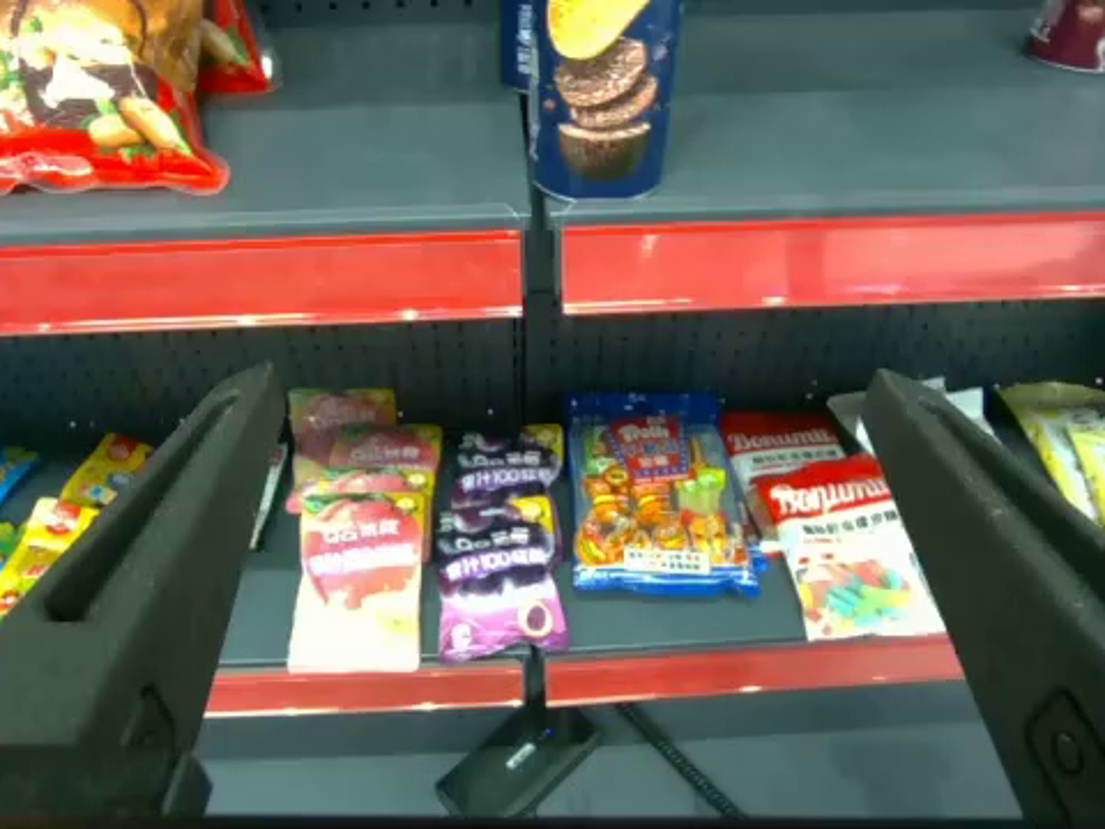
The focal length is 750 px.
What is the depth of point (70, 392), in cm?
80.0
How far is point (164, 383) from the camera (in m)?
0.793
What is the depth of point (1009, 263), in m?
0.352
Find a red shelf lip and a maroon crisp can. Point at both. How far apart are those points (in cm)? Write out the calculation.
Red shelf lip: at (401, 277), depth ≈ 34.5 cm
Maroon crisp can: at (1103, 44), depth ≈ 45.7 cm
Difference across the image ≈ 44.3 cm
Depth difference = 45.7 − 34.5 = 11.2 cm
Total distance = √(difference across the image² + depth difference²) = √(44.3² + 11.2²) = 45.7 cm
